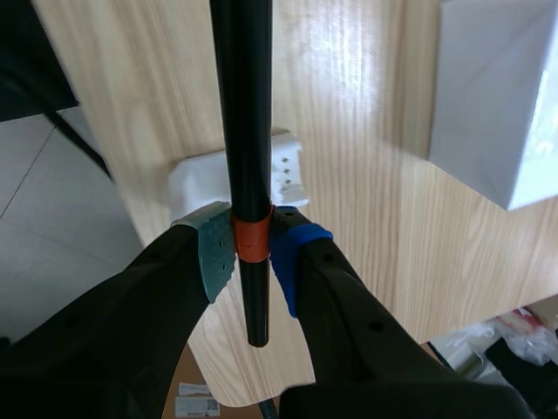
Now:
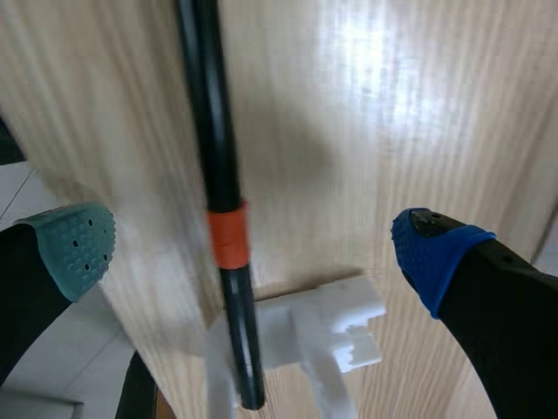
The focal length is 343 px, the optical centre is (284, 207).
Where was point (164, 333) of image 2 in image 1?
[141, 180]
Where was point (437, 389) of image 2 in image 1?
[383, 274]
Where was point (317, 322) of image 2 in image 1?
hidden
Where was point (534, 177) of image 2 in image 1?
[409, 51]
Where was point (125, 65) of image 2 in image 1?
out of view
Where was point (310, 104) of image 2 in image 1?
out of view
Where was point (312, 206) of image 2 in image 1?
hidden
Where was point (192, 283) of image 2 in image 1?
[159, 131]
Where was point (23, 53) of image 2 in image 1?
out of view
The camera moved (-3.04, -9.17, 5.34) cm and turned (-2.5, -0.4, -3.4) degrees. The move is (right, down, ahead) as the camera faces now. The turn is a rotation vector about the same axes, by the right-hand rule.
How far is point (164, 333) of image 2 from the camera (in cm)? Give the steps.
In image 1: (141, 180)
Lens distortion: small
Corrected for the turn = (141, 180) rotated by (2.5, 0.4, 3.4) degrees = (145, 157)
Parallax in y = 157 - 333 = -176 px
Pixels from centre = 157 - 207 = -50 px
Depth = (focal length * move down - pixels from centre * move ahead) / parallax = (343 * (-9.17) - (-50) * 5.34) / (-176) = (-3145.31 - (-267)) / (-176) = -2878.31 / (-176) = 16.4 cm
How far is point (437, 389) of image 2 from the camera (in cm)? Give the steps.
In image 1: (383, 274)
Lens distortion: small
Corrected for the turn = (383, 274) rotated by (2.5, 0.4, 3.4) degrees = (381, 264)
Parallax in y = 264 - 389 = -125 px
Pixels from centre = 264 - 207 = 57 px
Depth = (focal length * move down - pixels from centre * move ahead) / parallax = (343 * (-9.17) - 57 * 5.34) / (-125) = (-3145.31 - 304.38) / (-125) = -3449.69 / (-125) = 27.6 cm
